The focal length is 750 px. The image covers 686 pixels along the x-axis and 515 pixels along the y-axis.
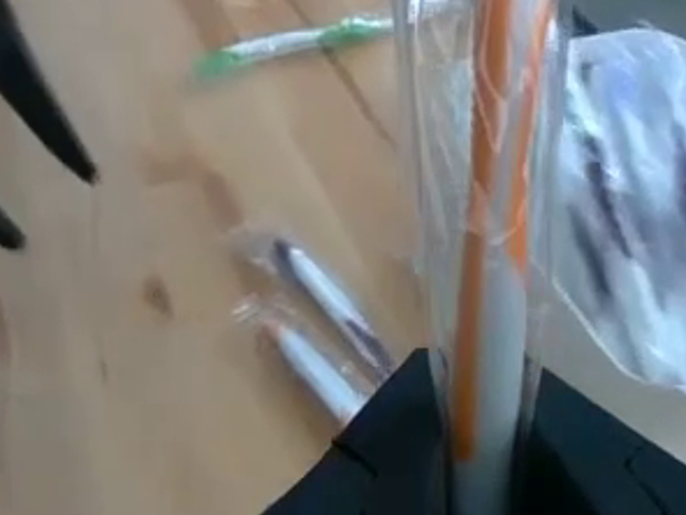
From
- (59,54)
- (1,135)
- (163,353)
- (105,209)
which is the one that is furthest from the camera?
(59,54)

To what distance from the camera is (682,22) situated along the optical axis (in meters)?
2.24

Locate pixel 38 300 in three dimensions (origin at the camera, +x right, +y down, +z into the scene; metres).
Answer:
(-0.127, 0.018, 0.329)

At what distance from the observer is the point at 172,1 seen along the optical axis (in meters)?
0.49

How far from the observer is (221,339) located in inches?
12.59

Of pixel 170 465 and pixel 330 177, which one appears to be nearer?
pixel 170 465

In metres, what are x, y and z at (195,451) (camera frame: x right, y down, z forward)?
(-0.054, 0.072, 0.286)

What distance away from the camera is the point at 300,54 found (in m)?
0.46

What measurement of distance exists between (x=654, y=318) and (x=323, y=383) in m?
0.13

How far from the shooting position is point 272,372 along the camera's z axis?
1.019ft

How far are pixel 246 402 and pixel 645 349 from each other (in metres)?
0.15

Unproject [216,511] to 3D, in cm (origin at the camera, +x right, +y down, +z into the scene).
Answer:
(-4.4, 9.0, 27.1)

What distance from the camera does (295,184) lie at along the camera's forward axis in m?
0.39

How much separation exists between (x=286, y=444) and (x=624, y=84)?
21.0cm

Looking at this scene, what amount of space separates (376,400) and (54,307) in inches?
10.61

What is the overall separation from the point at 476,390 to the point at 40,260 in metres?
0.30

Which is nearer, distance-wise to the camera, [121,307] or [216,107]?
[121,307]

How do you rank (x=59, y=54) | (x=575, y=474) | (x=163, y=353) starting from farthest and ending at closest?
1. (x=59, y=54)
2. (x=163, y=353)
3. (x=575, y=474)

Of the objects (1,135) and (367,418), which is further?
(1,135)

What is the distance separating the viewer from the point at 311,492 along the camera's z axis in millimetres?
65

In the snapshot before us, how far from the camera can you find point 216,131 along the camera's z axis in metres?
0.41

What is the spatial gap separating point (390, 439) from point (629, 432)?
0.03 m

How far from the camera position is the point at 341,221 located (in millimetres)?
370
